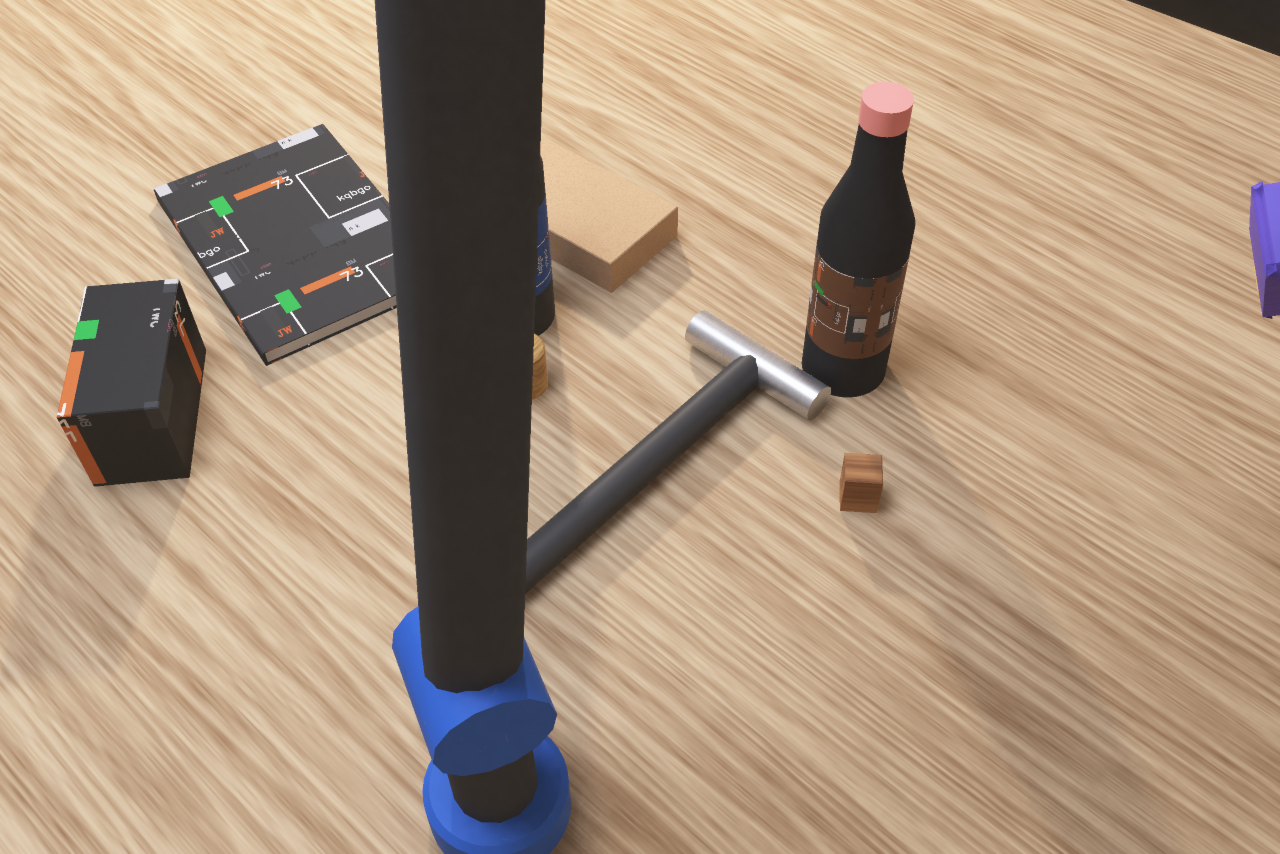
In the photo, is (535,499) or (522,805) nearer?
(522,805)

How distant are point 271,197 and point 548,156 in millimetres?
222

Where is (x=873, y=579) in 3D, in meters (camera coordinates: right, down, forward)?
(0.146, 0.096, 0.825)

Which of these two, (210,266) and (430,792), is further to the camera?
(210,266)

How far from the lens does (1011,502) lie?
2.828ft

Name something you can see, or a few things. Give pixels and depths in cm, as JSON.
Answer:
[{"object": "bottle", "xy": [862, 252], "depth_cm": 81.6}, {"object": "book", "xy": [289, 240], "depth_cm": 101.0}]

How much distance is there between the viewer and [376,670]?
78.7 centimetres

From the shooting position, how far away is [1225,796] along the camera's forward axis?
732 mm

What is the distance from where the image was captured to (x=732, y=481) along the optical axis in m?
0.875

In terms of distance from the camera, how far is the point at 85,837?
72.2 cm

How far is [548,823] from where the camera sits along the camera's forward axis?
691 millimetres

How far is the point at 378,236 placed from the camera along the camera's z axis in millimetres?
1012

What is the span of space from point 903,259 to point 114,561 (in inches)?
21.15

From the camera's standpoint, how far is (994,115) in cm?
112.2

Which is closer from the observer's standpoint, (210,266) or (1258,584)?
(1258,584)

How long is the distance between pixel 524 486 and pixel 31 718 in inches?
17.18

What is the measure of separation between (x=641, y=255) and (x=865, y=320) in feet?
0.682

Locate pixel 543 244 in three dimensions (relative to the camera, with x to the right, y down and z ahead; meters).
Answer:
(-0.066, -0.126, 0.906)
